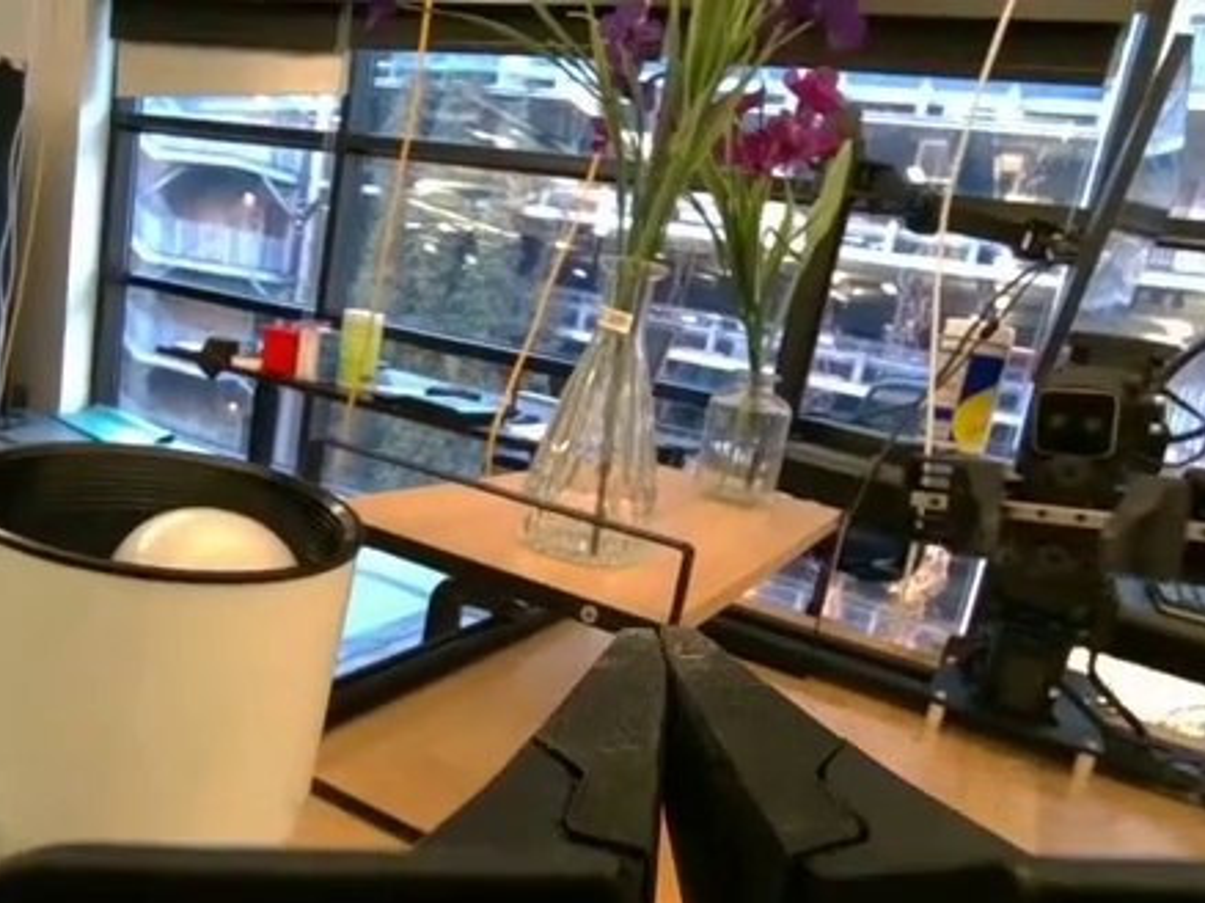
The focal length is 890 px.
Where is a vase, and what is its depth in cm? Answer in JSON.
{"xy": [749, 417], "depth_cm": 65.8}
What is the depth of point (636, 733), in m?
0.075
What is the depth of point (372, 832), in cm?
43.4
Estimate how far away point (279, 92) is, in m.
3.884
